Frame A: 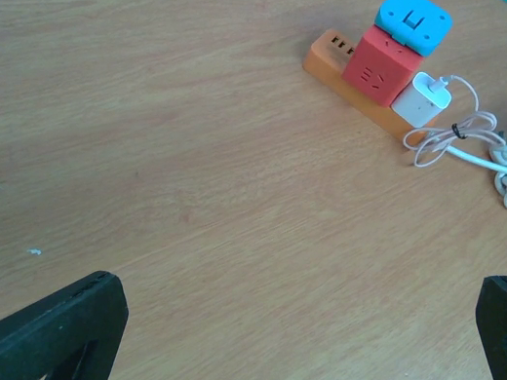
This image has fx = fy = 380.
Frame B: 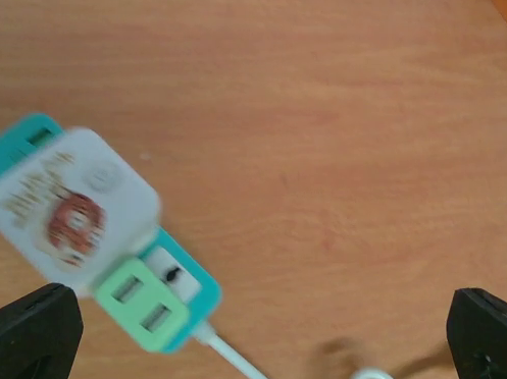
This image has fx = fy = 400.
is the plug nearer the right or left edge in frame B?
left
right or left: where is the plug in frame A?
right
